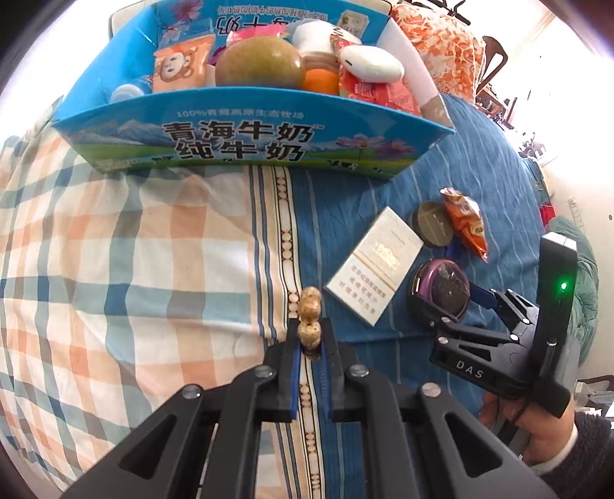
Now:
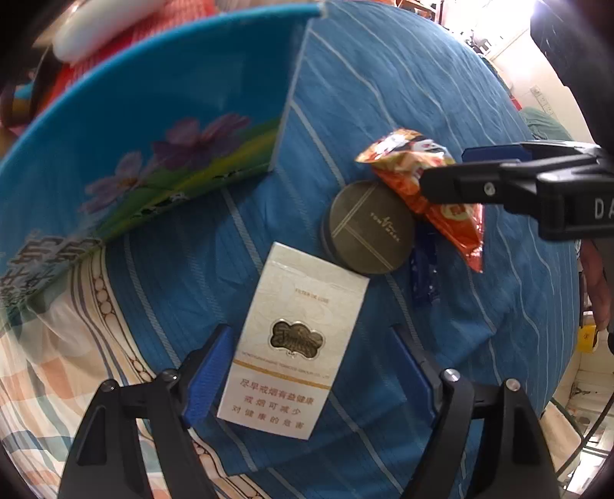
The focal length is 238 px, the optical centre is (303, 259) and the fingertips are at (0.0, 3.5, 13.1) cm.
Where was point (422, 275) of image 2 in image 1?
[450, 258]
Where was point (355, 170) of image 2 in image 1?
[429, 199]
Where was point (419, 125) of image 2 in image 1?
[464, 190]
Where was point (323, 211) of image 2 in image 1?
[410, 210]
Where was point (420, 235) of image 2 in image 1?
[454, 240]
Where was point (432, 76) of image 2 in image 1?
[481, 166]
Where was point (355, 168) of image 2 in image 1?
[429, 198]
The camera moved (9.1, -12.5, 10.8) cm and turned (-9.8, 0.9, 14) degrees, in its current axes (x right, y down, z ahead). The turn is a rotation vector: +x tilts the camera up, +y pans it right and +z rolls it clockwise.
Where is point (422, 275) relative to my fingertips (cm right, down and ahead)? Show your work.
Match in image 1: (450, 258)
Lens distortion: too large to triangulate
Depth ~ 13.8 cm
Right of the camera ~ 7.6 cm
Down from the camera ~ 1.0 cm
Offset = (right, down, depth) - fingertips = (7.6, 1.0, 13.8) - (0.0, 3.5, 13.1) = (7.6, -2.5, 0.7) cm
Between the fingers? no
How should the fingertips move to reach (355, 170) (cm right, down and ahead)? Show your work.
Match in image 1: (429, 199)
Lens distortion: too large to triangulate
Depth ~ 14.3 cm
Right of the camera ~ 3.4 cm
Down from the camera ~ -5.8 cm
Offset = (right, down, depth) - fingertips = (3.4, -5.8, 14.3) - (0.0, 3.5, 13.1) = (3.4, -9.3, 1.2) cm
Between the fingers? no
